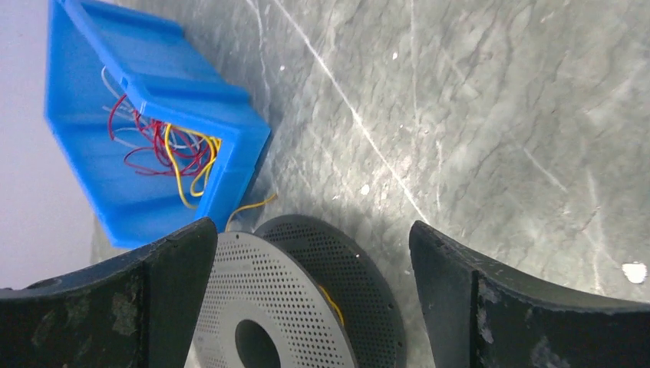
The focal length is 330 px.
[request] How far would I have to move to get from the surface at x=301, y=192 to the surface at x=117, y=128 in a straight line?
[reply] Around 10.2 in
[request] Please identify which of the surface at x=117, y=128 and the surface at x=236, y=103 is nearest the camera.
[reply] The surface at x=236, y=103
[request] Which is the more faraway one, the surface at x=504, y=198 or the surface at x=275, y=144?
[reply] The surface at x=275, y=144
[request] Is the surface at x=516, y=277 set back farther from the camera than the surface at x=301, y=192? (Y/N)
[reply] N
